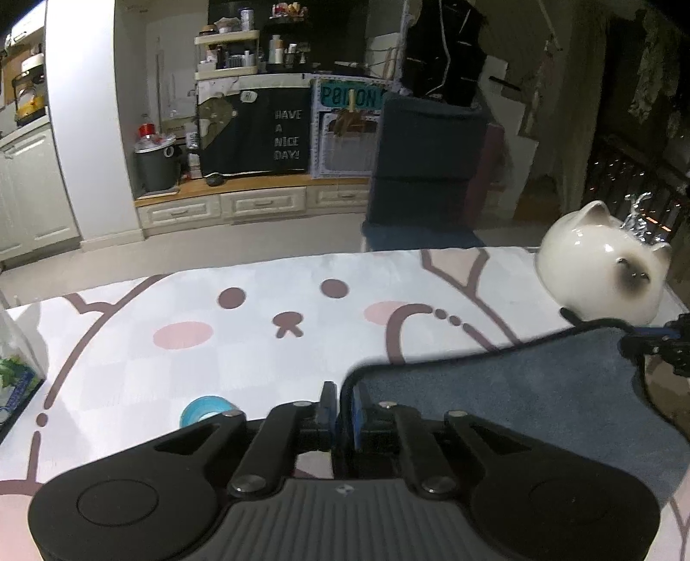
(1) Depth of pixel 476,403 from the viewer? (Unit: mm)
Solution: 197mm
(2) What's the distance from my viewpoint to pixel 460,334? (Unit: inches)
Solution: 10.1in
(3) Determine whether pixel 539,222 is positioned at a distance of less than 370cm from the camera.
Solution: yep
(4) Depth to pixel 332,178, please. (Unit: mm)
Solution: 1732mm
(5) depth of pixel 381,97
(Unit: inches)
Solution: 56.5in
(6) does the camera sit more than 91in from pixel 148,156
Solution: nope
